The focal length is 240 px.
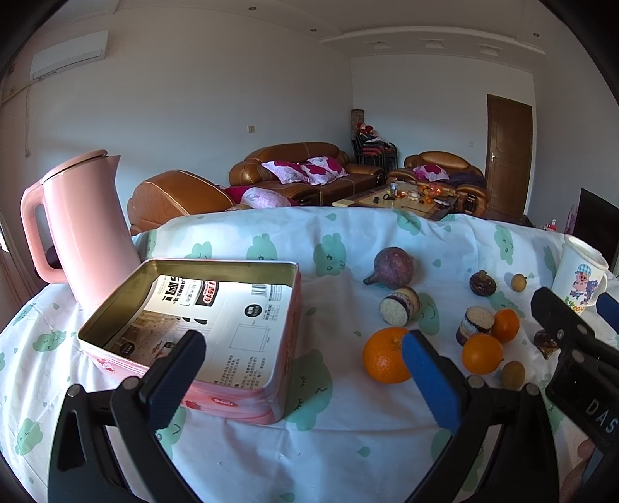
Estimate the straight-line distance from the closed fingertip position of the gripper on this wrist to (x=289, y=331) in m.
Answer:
0.043

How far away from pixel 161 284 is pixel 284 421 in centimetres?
23.4

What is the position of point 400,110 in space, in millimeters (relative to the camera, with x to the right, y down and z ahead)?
(1767, -2802, 3360)

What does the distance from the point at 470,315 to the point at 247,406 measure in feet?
0.662

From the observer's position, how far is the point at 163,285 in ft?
0.889

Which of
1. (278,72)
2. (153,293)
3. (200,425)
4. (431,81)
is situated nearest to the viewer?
(200,425)

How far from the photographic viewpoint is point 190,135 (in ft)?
6.444

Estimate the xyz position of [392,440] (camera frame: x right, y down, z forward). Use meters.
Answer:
(0.059, 0.116, 0.117)

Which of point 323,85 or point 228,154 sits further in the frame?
point 323,85

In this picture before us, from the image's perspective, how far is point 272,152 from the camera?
8.410ft

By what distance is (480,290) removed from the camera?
23.5 centimetres

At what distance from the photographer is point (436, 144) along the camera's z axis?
3.268 m

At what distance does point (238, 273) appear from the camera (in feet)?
0.849

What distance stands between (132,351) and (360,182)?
9.869 feet

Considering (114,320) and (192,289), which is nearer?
(114,320)

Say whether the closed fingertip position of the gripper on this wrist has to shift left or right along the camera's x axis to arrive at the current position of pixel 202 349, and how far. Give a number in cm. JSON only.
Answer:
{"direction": "left", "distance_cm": 4.7}

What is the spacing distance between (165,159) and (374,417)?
2487 mm

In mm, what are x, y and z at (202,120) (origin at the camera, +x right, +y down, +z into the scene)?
(-1061, -1518, 1988)

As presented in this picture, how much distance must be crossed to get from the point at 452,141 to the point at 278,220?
429.8 centimetres

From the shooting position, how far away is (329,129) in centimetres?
352.6

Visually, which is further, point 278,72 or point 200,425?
point 278,72

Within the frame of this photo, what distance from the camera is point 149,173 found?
1784mm

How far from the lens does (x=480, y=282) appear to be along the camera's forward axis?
0.237m

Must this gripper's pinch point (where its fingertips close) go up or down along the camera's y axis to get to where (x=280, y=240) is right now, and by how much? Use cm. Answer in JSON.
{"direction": "up", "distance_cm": 6.7}

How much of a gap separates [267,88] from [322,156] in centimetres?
123.6

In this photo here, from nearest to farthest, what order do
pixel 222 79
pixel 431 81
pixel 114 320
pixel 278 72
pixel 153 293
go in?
pixel 114 320
pixel 153 293
pixel 222 79
pixel 278 72
pixel 431 81

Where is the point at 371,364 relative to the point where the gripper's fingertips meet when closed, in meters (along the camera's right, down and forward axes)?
(0.051, 0.039, 0.029)
